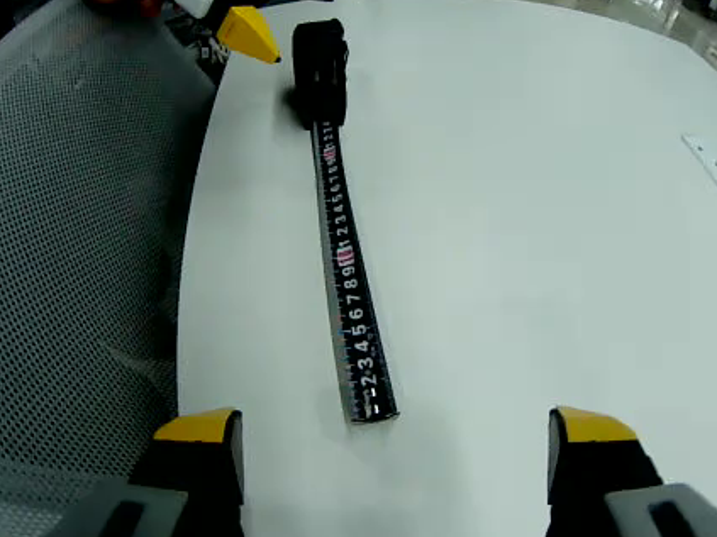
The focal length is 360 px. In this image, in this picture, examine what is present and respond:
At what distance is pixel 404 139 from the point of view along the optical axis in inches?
11.67

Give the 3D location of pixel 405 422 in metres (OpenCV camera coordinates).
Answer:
(0.025, 0.086, 0.186)

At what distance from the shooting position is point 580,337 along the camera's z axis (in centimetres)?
20.1

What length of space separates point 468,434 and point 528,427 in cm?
3.6

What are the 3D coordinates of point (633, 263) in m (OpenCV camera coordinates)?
(0.218, -0.001, 0.226)

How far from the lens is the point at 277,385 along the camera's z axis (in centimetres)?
20.0

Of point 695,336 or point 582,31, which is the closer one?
point 695,336

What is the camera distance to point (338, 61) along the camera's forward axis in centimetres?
26.6

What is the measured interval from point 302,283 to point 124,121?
0.694ft

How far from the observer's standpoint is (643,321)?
20.2 centimetres

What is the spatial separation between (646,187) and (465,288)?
0.239 meters

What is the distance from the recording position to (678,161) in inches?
11.30

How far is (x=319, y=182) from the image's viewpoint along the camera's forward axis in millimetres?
270

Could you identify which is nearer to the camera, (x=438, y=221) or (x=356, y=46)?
(x=438, y=221)

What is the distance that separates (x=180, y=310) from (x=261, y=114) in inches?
8.23

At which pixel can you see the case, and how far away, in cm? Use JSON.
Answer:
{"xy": [319, 56], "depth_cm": 25.9}

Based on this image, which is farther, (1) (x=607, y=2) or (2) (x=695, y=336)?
(1) (x=607, y=2)

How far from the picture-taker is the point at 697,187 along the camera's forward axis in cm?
26.6
